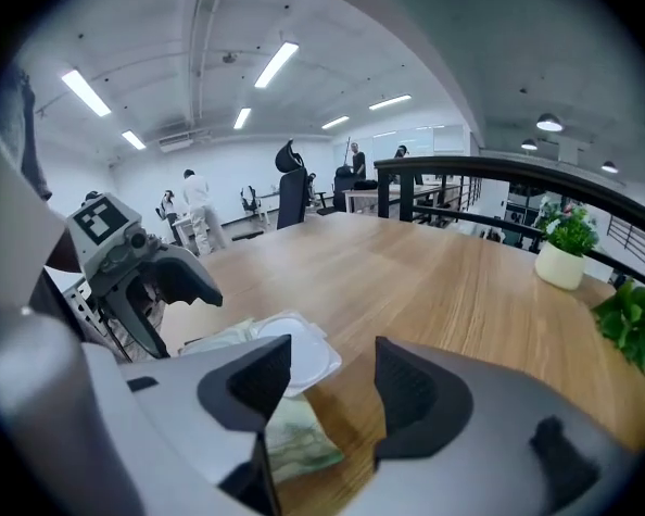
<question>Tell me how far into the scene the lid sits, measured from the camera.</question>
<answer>The lid lies at roughly 0.14 m from the camera.</answer>
